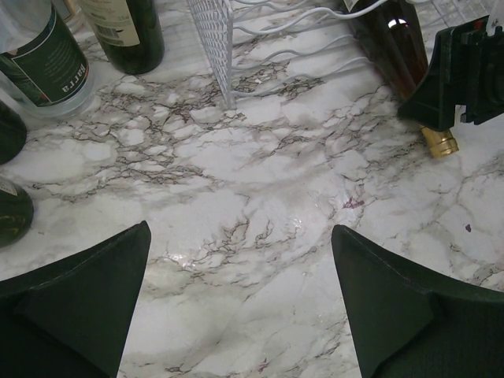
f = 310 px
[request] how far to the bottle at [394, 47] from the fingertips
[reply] Distance is 349 mm.
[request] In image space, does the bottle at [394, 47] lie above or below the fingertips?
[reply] In the frame, the bottle at [394, 47] is above the fingertips.
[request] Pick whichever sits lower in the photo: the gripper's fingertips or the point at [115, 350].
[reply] The point at [115, 350] is lower in the photo.
